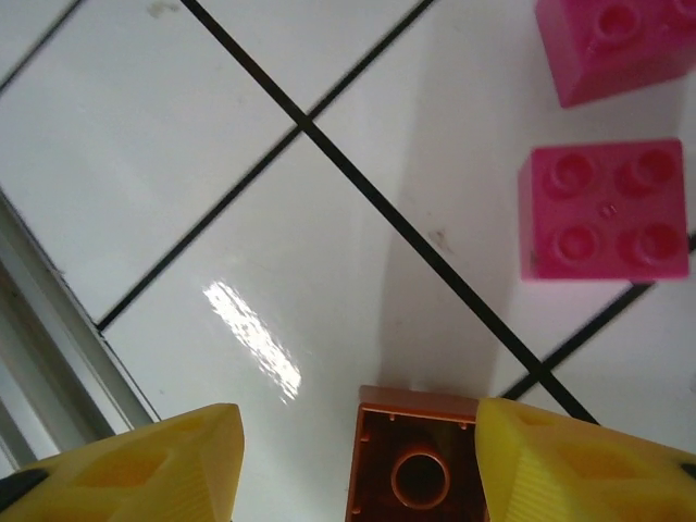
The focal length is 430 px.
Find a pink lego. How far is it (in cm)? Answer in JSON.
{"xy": [603, 207], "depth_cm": 9.5}
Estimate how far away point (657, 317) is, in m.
0.109
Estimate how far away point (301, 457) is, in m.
0.126
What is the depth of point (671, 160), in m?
0.093
